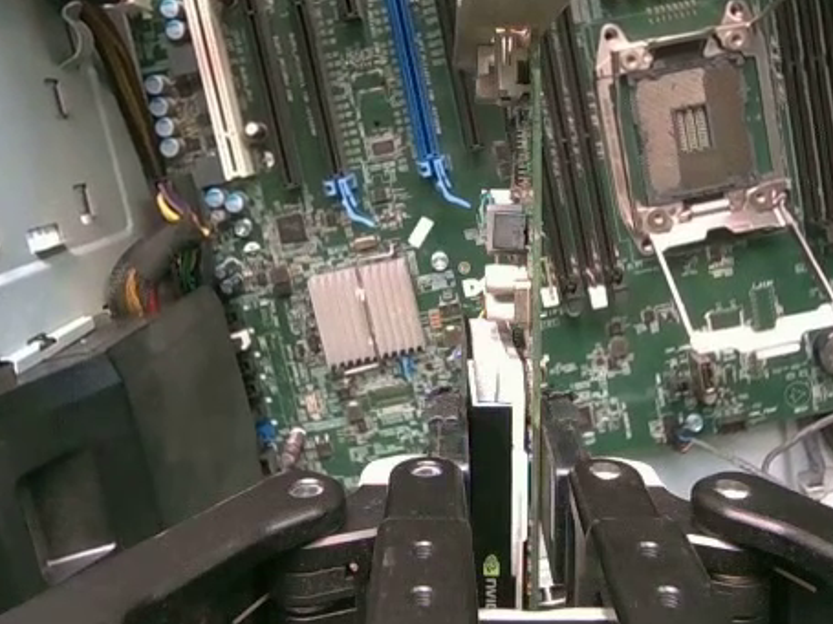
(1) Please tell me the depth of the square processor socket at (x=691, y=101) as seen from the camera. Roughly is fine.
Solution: 32cm.
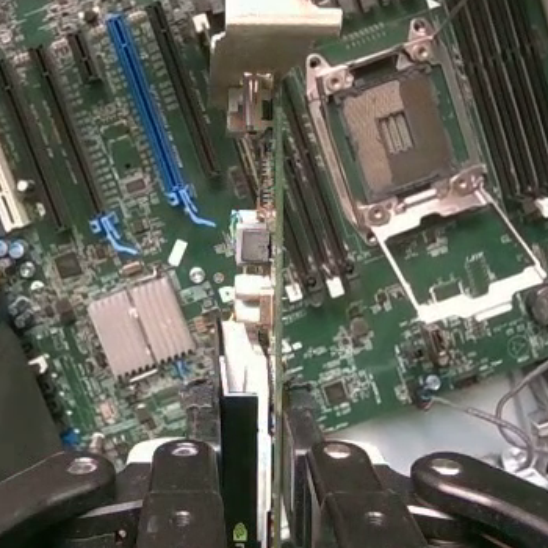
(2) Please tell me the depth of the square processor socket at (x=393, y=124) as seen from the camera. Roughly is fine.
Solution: 32cm.
